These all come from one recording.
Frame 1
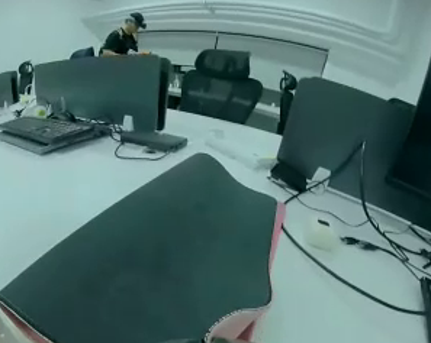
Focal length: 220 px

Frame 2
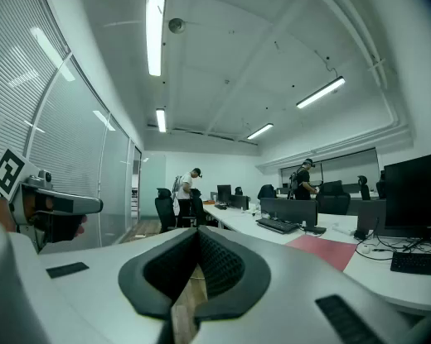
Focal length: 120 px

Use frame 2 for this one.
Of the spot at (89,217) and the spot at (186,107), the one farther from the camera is the spot at (186,107).
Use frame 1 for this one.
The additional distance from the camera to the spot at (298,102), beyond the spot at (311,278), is 10 inches.
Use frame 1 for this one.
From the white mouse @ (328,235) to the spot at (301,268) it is 3 inches.
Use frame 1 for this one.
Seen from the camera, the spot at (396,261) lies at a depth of 12 inches.
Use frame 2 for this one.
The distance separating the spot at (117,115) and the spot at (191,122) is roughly 114 inches.
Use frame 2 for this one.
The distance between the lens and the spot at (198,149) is 193 inches.
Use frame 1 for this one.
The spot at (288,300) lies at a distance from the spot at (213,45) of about 164 inches.
